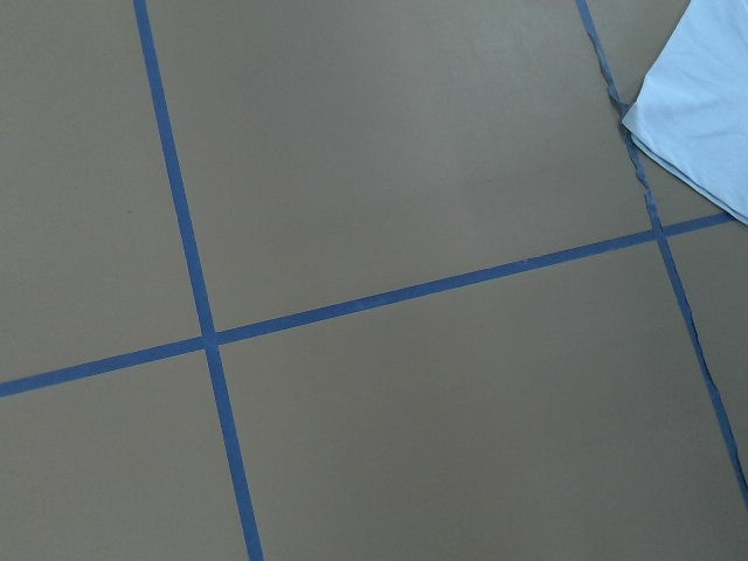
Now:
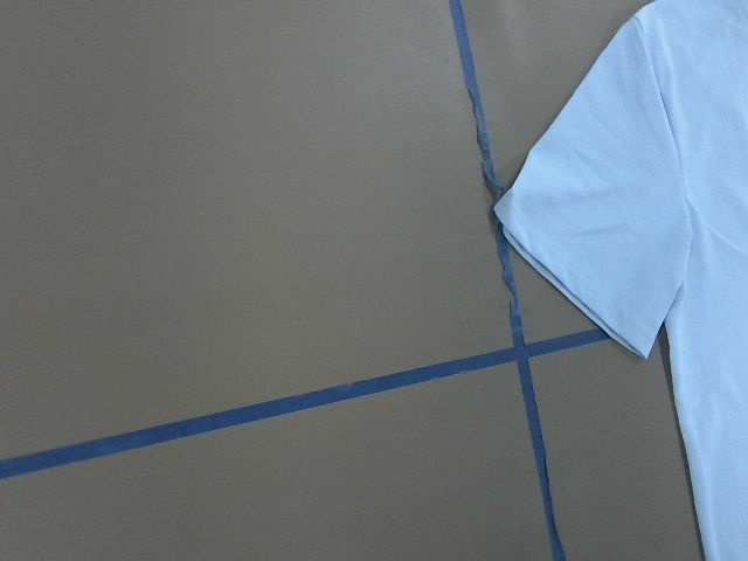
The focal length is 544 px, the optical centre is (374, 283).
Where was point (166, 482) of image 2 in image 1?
[402, 331]
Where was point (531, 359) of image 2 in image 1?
[668, 238]
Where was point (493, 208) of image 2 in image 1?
[621, 121]
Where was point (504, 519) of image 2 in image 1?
[662, 364]
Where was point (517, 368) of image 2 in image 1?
[657, 246]
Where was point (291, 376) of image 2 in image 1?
[481, 255]
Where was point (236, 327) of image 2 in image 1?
[438, 221]
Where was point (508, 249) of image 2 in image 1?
[638, 153]
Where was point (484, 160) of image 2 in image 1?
[608, 86]
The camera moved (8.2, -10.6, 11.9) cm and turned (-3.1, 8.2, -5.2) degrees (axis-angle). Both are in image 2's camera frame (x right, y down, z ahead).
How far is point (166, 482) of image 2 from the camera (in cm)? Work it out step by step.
Same point in image 1: (402, 331)
Lens distortion: small
With the camera's turn undone = (402, 331) rotated by (3.1, -8.2, 5.2) degrees = (321, 300)
Disparity in y = 300 − 482 = -182 px
Pixels from centre = 300 − 283 = 17 px
Depth = (focal length × move down − pixels from centre × move ahead) / disparity = (544 × (-10.6) − 17 × 11.9) / (-182) = (-5766.4 − 202.3) / (-182) = -5968.7 / (-182) = 32.8 cm
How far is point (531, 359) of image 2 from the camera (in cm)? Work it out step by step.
Same point in image 1: (668, 238)
Lens distortion: small
With the camera's turn undone = (668, 238) rotated by (3.1, -8.2, 5.2) degrees = (579, 234)
Disparity in y = 234 − 359 = -125 px
Pixels from centre = 234 − 283 = -49 px
Depth = (focal length × move down − pixels from centre × move ahead) / disparity = (544 × (-10.6) − (-49) × 11.9) / (-125) = (-5766.4 − (-583.1)) / (-125) = -5183.3 / (-125) = 41.5 cm
